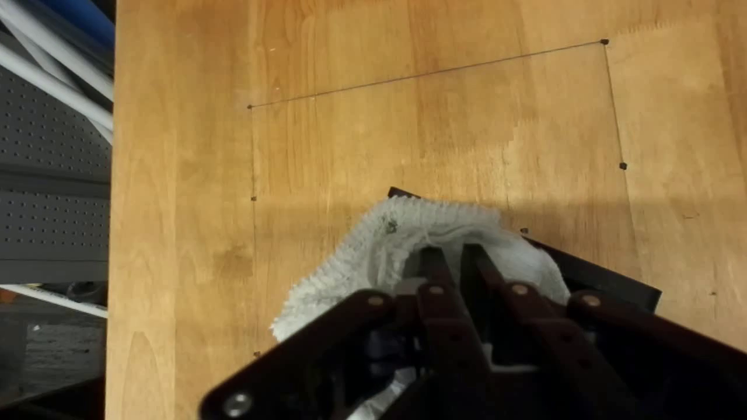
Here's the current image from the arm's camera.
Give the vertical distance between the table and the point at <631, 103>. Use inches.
0.0 in.

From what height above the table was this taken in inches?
13.7 in.

